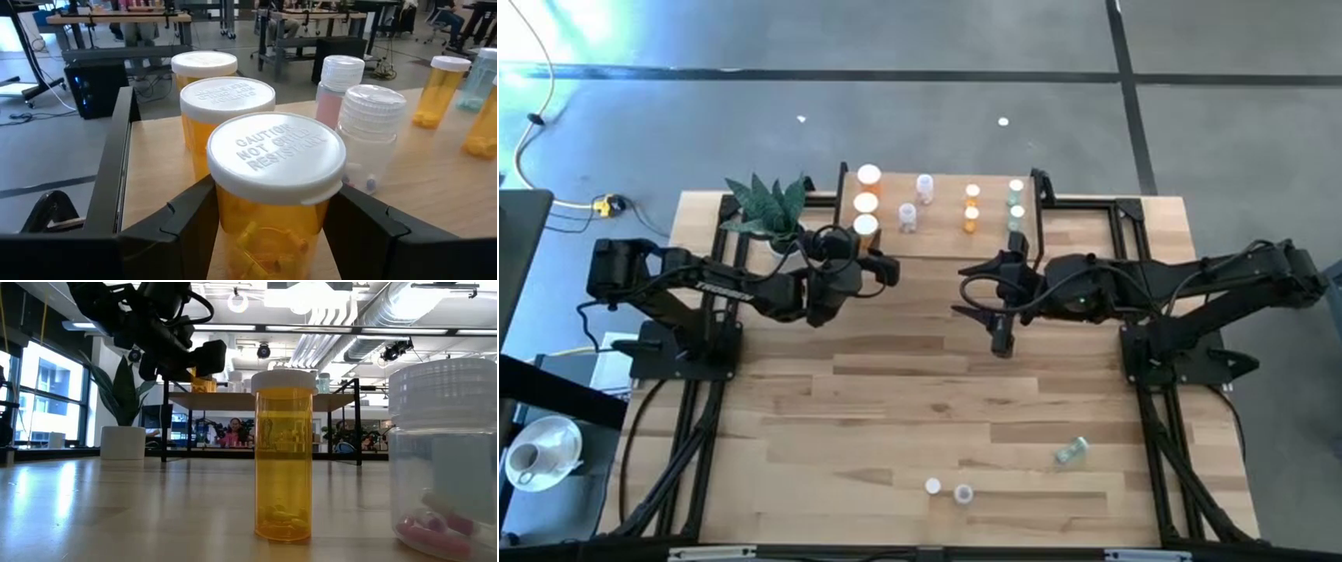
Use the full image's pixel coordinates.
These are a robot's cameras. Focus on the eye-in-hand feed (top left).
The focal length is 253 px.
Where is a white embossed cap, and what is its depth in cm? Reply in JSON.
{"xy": [275, 187], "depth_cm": 7.0}
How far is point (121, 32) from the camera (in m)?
2.893
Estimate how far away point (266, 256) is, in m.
0.087
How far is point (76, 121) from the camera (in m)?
2.387
